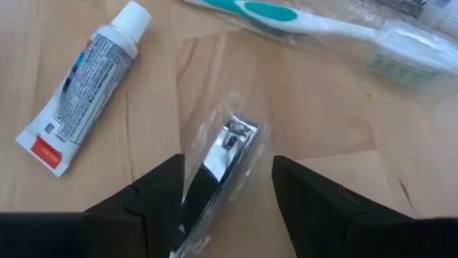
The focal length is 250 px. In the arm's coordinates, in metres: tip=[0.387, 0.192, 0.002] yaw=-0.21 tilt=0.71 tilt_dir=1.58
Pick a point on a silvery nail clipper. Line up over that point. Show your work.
Silvery nail clipper: at (224, 147)
Spot straight below the gripper: (235, 165)
Error right in the image ~ -0.005 m
Error up in the image ~ 0.009 m
Image right, in the arm's axes = (cos(yaw), sin(yaw)) = (cos(-0.21), sin(-0.21)) = (0.978, -0.208)
Image up, in the arm's axes = (-sin(yaw), cos(yaw)) = (0.208, 0.978)
Move = error right * image right + error up * image up = -0.005 * (0.978, -0.208) + 0.009 * (0.208, 0.978) = (-0.003, 0.010) m
New position = tip + move = (0.387, 0.192) + (-0.003, 0.010) = (0.384, 0.202) m
Length of the move = sqrt((-0.003)**2 + 0.010**2) = 0.010 m
Lined up before moving (within 0.02 m)? 0.010 < 0.02, so yes
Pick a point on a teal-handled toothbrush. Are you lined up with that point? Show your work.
Teal-handled toothbrush: at (274, 16)
Spot straight below the gripper: (235, 165)
Error right in the image ~ 0.022 m
Error up in the image ~ 0.077 m
Image right, in the arm's axes = (cos(yaw), sin(yaw)) = (cos(-0.21), sin(-0.21)) = (0.978, -0.208)
Image up, in the arm's axes = (-sin(yaw), cos(yaw)) = (0.208, 0.978)
Move = error right * image right + error up * image up = 0.022 * (0.978, -0.208) + 0.077 * (0.208, 0.978) = (0.038, 0.071) m
New position = tip + move = (0.387, 0.192) + (0.038, 0.071) = (0.425, 0.263) m
Length of the move = sqrt(0.038**2 + 0.071**2) = 0.081 m
Lined up (within 0.02 m)? 0.081 >= 0.02, so no
